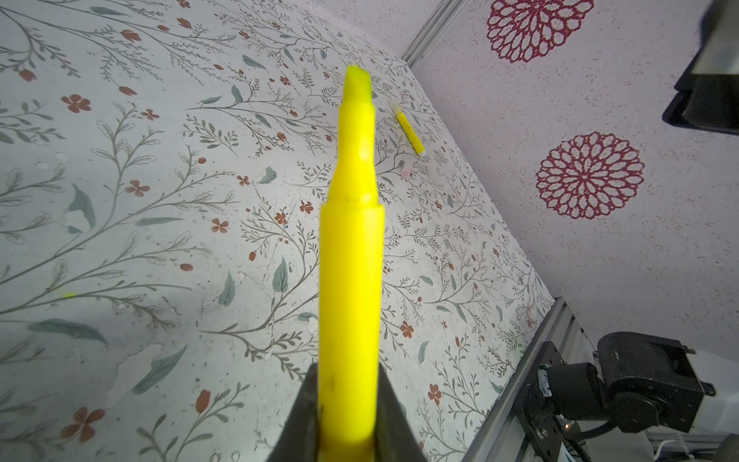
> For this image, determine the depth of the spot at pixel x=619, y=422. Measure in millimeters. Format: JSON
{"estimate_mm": 295}
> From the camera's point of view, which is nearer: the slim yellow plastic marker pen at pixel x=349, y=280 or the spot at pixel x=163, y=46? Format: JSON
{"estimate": "slim yellow plastic marker pen at pixel x=349, y=280"}
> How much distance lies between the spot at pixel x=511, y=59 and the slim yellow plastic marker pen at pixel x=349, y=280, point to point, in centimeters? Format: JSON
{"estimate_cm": 80}
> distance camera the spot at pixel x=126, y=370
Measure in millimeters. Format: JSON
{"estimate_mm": 150}
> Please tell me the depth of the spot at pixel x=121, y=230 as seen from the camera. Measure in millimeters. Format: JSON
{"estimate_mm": 180}
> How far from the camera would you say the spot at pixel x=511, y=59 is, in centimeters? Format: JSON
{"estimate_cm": 63}
